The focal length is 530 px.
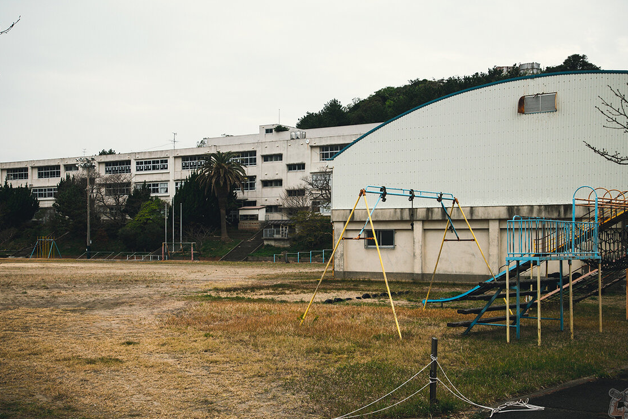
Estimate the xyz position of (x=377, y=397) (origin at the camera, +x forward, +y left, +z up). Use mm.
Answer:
(8160, -974, -2898)

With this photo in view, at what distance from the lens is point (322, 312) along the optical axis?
1740 cm

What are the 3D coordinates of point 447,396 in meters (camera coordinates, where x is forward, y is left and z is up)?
(8.06, -2.03, -2.85)

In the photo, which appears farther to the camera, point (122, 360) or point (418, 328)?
point (418, 328)

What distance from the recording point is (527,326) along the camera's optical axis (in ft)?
49.7

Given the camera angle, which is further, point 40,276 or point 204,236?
point 204,236

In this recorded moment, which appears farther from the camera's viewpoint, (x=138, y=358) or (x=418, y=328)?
(x=418, y=328)

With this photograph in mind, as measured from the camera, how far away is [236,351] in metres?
11.5

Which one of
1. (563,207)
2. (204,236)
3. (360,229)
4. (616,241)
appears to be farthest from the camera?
(204,236)

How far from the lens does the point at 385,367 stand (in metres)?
9.86

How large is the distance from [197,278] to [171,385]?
2564 cm

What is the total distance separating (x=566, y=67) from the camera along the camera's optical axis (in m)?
70.0

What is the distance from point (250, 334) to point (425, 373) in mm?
5336

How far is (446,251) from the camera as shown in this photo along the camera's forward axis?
98.2ft

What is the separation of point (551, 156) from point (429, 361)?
2036 centimetres

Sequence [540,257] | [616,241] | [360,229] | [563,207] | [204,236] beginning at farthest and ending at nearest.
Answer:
[204,236] > [360,229] > [563,207] > [616,241] > [540,257]

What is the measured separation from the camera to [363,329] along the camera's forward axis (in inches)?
552

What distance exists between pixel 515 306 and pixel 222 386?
398 inches

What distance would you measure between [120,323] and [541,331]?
11.7m

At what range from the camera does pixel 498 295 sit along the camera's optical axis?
1306 cm

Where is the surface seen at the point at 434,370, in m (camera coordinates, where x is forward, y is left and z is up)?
(7.61, -1.74, -2.31)

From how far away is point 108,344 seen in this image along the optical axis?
12.2 m

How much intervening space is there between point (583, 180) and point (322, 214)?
42.5 m
